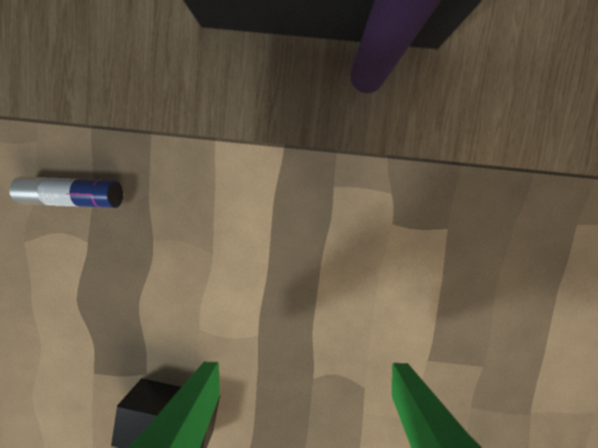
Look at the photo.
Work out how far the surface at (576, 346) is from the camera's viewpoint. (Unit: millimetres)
Approximately 171 millimetres.
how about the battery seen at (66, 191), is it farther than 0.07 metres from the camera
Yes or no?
Yes.
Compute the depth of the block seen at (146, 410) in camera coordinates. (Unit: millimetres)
About 160 millimetres.
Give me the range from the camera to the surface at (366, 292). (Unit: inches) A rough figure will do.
The camera is 7 inches from the surface at (366, 292).
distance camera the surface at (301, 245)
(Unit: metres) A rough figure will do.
Close to 0.17 metres.
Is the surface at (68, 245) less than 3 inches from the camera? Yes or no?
No.
